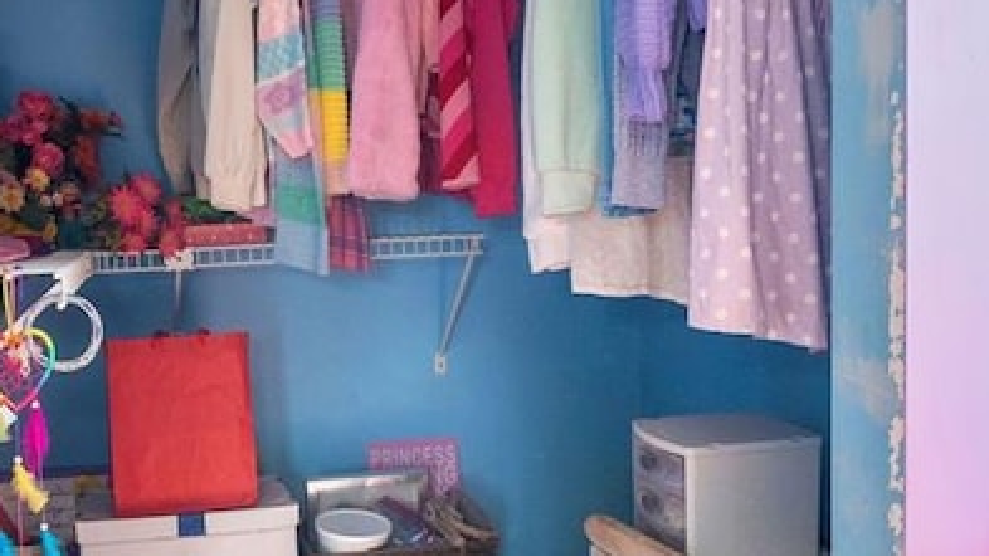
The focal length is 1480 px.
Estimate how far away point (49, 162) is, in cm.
217.4
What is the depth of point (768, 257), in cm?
155.7
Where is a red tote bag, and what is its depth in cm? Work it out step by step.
Position in the image: (182, 423)
Endpoints: (177, 511), (182, 335)
Span in pixels = sqrt((182 - 177)^2 + (511 - 335)^2) = 176 px
Actual span: about 26.2 cm
Depth = focal length * actual span / span in pixels = 1480 * 26.2 / 176 = 220.3 cm
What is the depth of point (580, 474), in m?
2.641
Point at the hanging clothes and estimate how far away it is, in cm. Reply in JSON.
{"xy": [763, 56], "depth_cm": 154.1}
